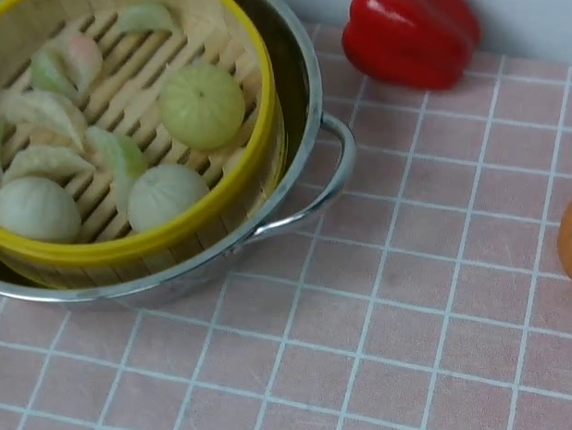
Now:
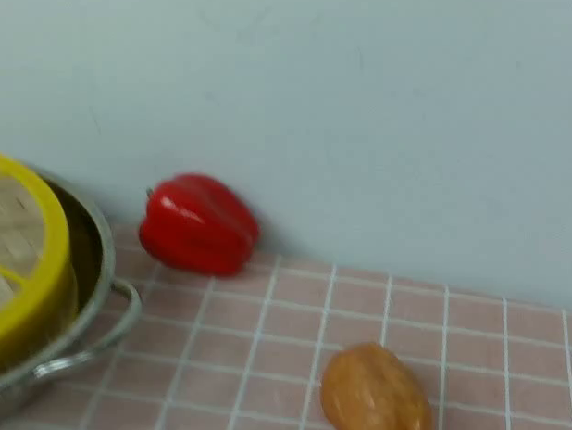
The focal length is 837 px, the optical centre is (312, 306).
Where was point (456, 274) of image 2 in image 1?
out of view
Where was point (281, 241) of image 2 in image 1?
[506, 37]
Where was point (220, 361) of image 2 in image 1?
[442, 199]
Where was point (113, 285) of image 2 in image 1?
[323, 124]
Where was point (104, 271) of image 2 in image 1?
[311, 106]
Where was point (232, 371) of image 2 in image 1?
[454, 210]
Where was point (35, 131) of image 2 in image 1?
out of view
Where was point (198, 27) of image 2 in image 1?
out of view
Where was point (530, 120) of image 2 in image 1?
out of view
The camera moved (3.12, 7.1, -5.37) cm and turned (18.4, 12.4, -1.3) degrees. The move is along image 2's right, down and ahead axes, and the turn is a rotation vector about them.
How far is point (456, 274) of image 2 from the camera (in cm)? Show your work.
Same point in image 1: out of view, so can't triangulate
Depth by eye ~ 70.2 cm
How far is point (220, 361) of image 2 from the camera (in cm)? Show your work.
Same point in image 1: (442, 199)
Lens distortion: small
Without the rotation = (442, 199) rotated by (-18.4, -12.4, 1.3) degrees = (258, 472)
Parallax in y = 472 - 361 = 111 px
Pixels from centre = 472 - 306 = 166 px
Depth = (focal length * move down - pixels from centre * move ahead) / parallax = (837 * 7.1 - 166 * (-5.37)) / 111 = (5942.7 - (-891.42)) / 111 = 6834.12 / 111 = 61.6 cm
